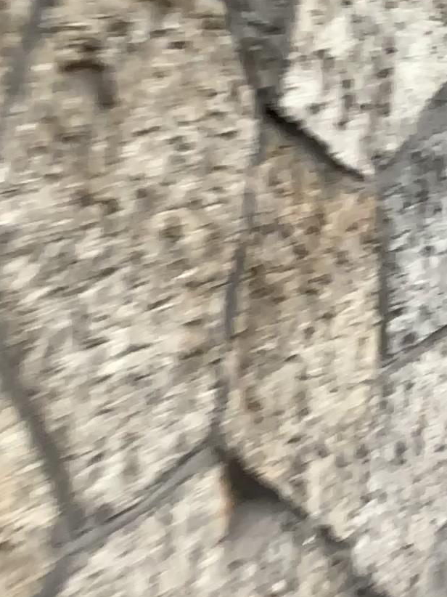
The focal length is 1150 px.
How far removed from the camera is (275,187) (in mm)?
1080

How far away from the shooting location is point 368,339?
1309 mm

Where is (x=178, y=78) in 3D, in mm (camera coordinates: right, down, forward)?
(-37, -175, 922)

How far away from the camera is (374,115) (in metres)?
1.23

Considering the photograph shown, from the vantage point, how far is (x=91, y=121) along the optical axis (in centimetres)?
84

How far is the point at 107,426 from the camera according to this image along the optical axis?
92cm

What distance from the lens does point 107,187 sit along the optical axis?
87 centimetres

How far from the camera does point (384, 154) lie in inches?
50.0

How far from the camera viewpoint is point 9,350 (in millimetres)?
807

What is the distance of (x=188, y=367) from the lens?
1.00 metres

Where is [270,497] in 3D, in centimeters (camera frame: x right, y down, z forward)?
(5, 20, 117)
